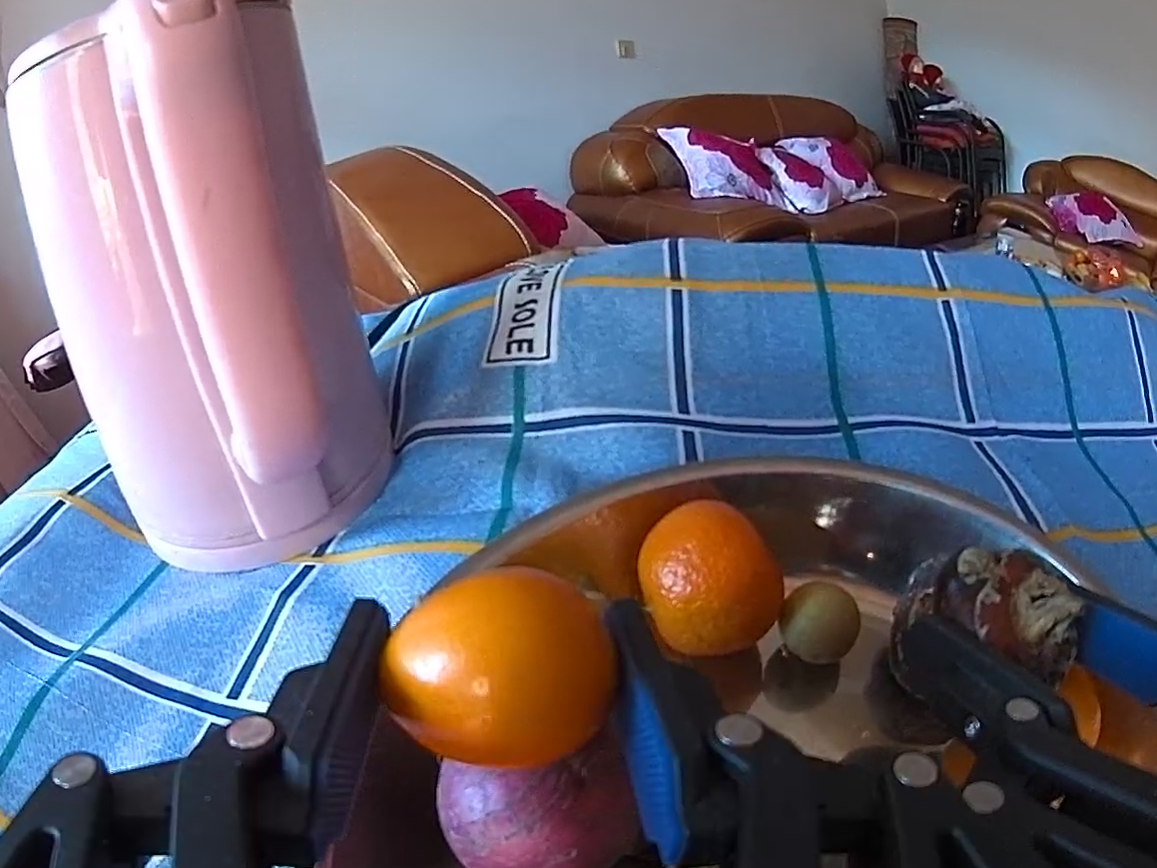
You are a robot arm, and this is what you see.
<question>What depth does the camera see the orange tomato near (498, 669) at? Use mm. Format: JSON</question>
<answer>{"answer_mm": 90}</answer>
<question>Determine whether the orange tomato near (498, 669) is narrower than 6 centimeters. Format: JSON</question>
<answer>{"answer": true}</answer>
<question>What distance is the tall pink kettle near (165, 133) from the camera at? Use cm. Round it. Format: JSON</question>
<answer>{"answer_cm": 11}</answer>
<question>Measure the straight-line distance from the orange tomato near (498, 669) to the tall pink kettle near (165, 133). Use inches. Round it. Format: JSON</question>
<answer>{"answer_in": 5}</answer>
